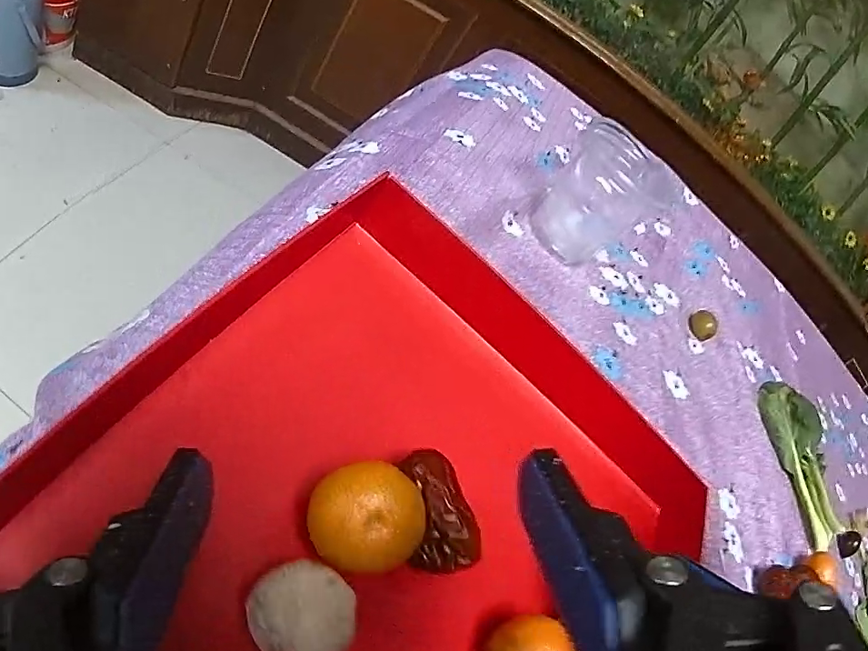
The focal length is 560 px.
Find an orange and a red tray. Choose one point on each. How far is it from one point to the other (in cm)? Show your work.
Orange: at (366, 512), depth ≈ 15.5 cm
Red tray: at (371, 339), depth ≈ 23.2 cm
Gap in the image plane ≈ 4.6 cm
Depth gap = 23.2 − 15.5 = 7.7 cm
Straight-line distance = √(gap in the image plane² + depth gap²) = √(4.6² + 7.7²) = 9.0 cm
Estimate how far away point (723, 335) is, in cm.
43.6
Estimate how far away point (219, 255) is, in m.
0.249
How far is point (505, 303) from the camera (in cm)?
25.2
